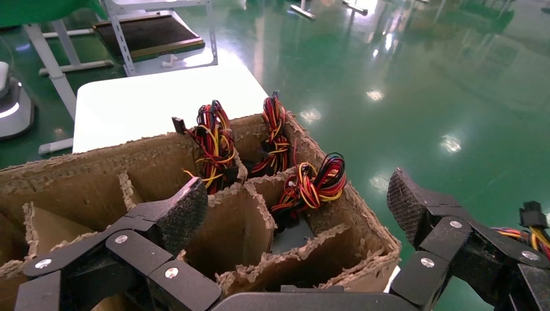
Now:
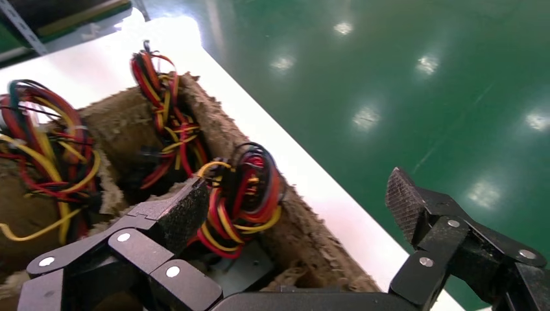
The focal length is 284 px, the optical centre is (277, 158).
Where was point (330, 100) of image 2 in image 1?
[355, 156]
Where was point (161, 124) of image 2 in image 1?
[272, 138]
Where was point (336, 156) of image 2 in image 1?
hidden
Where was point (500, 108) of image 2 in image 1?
[511, 194]
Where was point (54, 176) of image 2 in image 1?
[216, 152]
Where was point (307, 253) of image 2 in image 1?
[353, 215]
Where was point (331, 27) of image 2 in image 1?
[364, 92]
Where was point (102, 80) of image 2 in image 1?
[188, 101]
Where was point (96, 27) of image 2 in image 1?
[175, 58]
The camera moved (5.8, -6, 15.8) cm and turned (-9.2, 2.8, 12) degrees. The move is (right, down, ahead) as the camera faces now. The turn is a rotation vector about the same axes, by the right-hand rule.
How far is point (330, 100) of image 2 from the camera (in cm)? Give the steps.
Match in image 1: (355, 156)
Lens distortion: small
Without the rotation = (355, 156) rotated by (9.2, -2.8, -12) degrees = (335, 96)
Shift in x = 335 − 330 = 5 px, too small to triangulate
Depth ≈ 154.5 cm
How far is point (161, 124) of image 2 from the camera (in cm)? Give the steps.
Match in image 1: (272, 138)
Lens distortion: small
Without the rotation = (272, 138) rotated by (9.2, -2.8, -12) degrees = (249, 94)
Shift in x = 249 − 161 = 88 px
Pixels from centre = 249 − 277 = -28 px
Depth = (focal length × move right − pixels from centre × move ahead) / shift = (284 × 5.8 − (-28) × 15.8) / 88 = (1647.2 − (-442.4)) / 88 = 2089.6 / 88 = 23.7 cm
